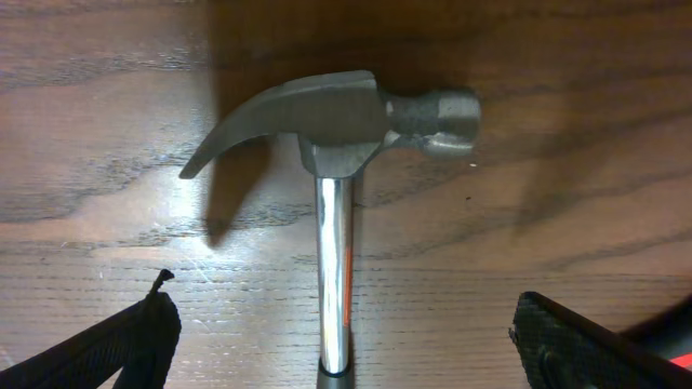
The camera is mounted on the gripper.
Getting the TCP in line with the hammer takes 0 centimeters right and 5 centimeters up.
